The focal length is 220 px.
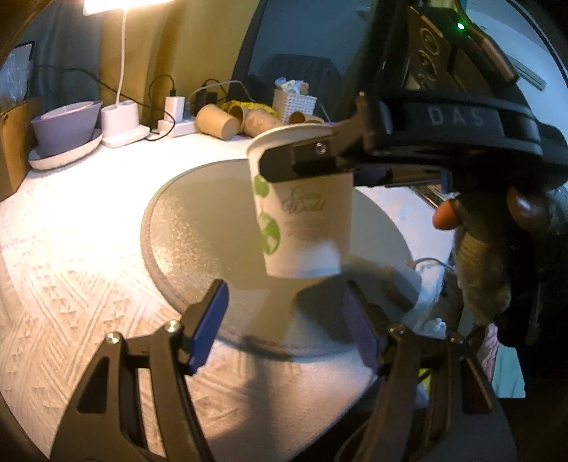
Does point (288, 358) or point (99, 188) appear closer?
point (288, 358)

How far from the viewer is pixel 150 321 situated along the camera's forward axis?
11.5 centimetres

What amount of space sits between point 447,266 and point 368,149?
0.953 ft

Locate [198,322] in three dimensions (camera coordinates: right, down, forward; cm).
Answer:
(-3.4, 3.8, 7.8)

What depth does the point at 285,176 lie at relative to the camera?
0.101 meters

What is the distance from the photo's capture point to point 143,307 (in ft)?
0.398

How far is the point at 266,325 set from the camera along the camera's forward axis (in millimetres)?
136

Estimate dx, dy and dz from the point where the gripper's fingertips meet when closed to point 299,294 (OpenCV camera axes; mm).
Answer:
(14, 15, 31)

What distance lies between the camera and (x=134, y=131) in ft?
1.117

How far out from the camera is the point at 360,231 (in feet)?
0.820

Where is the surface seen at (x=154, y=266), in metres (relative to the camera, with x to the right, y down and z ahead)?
(-0.100, 0.029, 0.148)

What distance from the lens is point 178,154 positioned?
321 mm

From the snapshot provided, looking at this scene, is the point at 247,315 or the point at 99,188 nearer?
the point at 247,315

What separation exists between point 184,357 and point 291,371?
0.080 metres

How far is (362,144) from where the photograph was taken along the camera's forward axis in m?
0.062

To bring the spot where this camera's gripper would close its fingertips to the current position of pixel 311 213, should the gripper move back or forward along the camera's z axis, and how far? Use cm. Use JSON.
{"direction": "back", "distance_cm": 2.2}

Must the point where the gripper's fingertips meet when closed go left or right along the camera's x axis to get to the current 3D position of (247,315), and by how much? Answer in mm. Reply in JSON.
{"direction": "left", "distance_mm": 24}

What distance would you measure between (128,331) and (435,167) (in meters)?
0.187

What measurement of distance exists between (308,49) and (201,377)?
95.7 centimetres

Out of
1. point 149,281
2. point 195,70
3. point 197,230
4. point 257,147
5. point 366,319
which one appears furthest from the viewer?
point 195,70

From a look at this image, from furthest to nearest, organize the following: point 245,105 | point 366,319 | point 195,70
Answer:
point 245,105 → point 195,70 → point 366,319

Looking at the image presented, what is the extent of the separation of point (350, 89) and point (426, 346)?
129.0 cm

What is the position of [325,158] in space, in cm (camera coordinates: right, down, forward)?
(1.7, -2.9, 8.4)

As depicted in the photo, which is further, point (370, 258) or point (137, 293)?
point (370, 258)

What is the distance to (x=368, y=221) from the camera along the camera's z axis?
0.274 m

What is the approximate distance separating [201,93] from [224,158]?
0.746 ft

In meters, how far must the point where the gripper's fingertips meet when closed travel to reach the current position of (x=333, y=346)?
0.059
